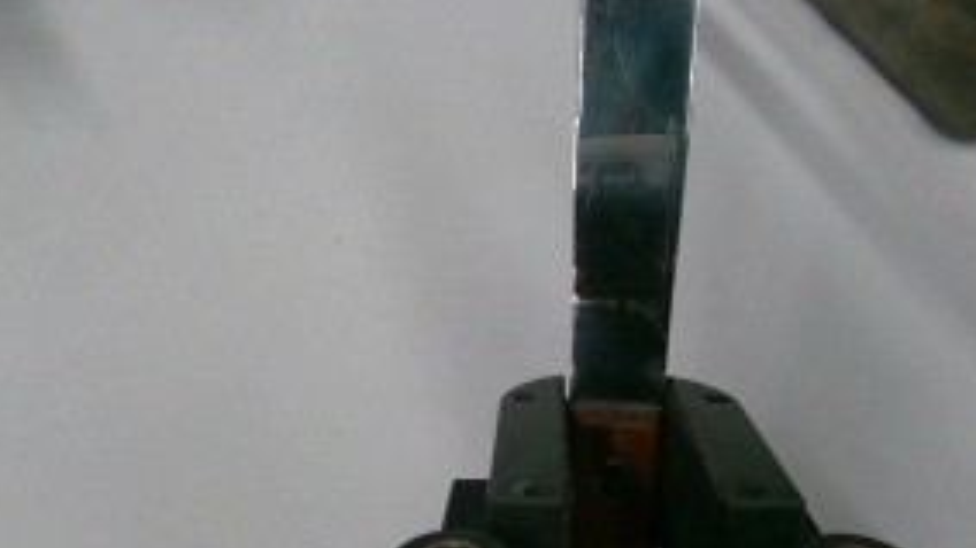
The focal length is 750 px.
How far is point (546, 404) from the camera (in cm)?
9.1
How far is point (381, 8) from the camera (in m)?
0.20
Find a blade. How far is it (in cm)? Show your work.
Position in the image: (636, 53)
Edges: (578, 181), (681, 186)
Apparent size = √((681 - 578)² + (186 - 181)²) = 103 px
Actual size ≈ 1.1 cm
Depth = focal length × actual size / apparent size = 750 × 1.1 / 103 = 8.0 cm
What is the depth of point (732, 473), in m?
0.07
